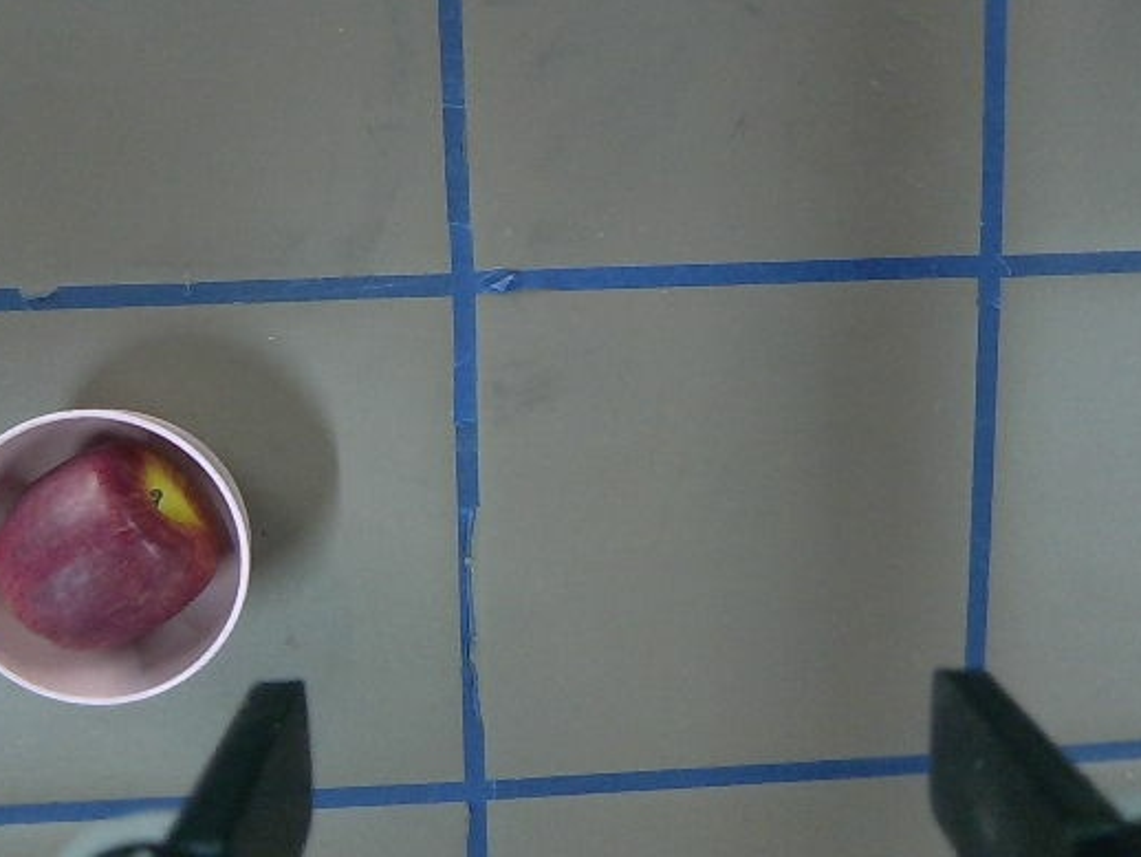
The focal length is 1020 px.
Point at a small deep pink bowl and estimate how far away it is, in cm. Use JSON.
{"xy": [139, 670], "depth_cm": 41.5}
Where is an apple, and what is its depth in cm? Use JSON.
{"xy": [109, 543], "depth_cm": 37.9}
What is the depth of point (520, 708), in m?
0.472
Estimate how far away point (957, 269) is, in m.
0.454
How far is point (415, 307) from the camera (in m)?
0.445
